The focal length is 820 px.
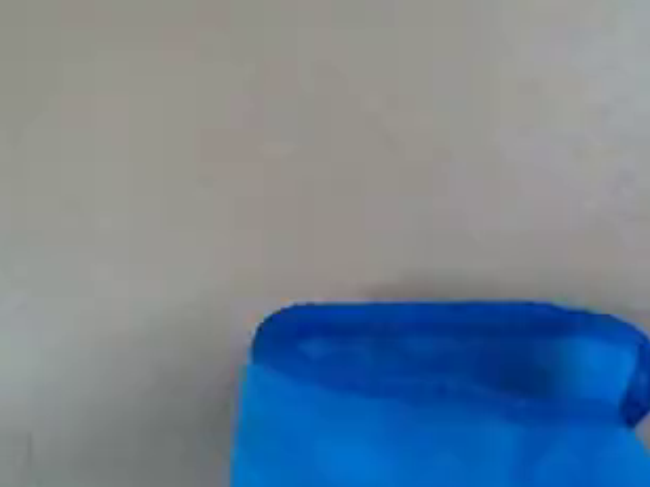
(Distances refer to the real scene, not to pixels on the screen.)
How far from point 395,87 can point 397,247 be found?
0.117 feet

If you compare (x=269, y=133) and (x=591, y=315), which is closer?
(x=591, y=315)

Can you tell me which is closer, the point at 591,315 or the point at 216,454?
the point at 591,315

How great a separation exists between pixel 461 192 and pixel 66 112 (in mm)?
94

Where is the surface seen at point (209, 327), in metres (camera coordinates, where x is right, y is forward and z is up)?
(-0.027, 0.197, -0.020)

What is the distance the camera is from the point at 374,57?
0.188 metres

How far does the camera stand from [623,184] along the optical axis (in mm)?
176

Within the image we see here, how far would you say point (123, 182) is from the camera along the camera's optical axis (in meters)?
0.201

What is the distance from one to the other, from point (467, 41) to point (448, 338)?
0.067 metres

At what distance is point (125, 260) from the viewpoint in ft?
0.659

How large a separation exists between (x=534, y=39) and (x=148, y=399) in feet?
0.401

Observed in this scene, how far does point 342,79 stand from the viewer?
19.0 centimetres

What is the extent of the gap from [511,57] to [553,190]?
31 millimetres

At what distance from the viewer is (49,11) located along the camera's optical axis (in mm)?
205

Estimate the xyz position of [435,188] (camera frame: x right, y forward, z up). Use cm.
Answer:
(2.5, 18.5, 1.2)

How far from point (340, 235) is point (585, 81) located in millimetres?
64

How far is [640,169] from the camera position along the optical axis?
0.175m

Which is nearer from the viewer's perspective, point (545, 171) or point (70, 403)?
point (545, 171)

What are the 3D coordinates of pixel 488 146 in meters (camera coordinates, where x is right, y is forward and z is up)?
(0.037, 0.183, 0.022)

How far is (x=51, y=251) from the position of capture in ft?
0.672

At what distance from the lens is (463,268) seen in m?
0.184
